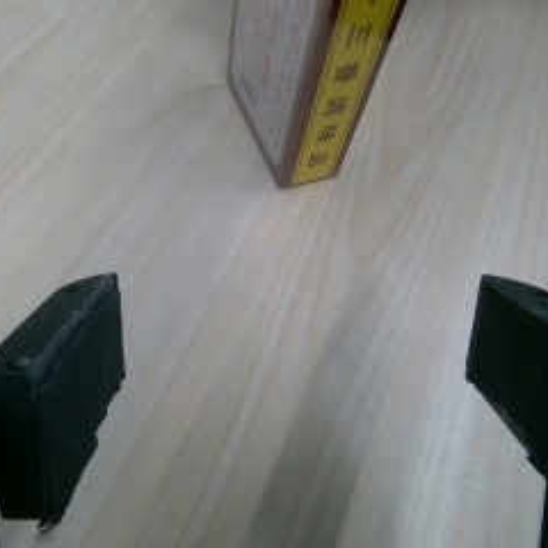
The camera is 14.2 cm above the table.
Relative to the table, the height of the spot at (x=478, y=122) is 0.0 cm.
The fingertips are 4.0 cm off the table.
